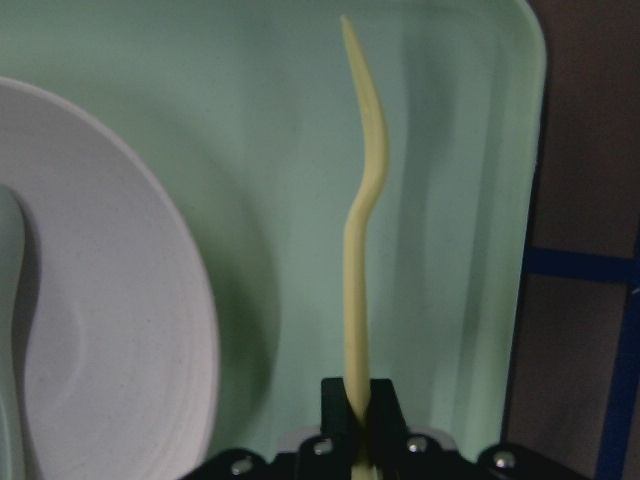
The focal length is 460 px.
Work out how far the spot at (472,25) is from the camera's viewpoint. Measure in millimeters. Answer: about 166 millimeters
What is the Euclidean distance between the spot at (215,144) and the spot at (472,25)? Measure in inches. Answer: about 4.1 inches
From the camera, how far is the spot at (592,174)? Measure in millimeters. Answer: about 166 millimeters
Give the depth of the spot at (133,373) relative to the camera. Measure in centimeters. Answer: about 17.8 centimeters
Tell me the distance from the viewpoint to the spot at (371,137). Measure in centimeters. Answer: about 16.4 centimeters
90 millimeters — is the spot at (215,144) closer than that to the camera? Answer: no
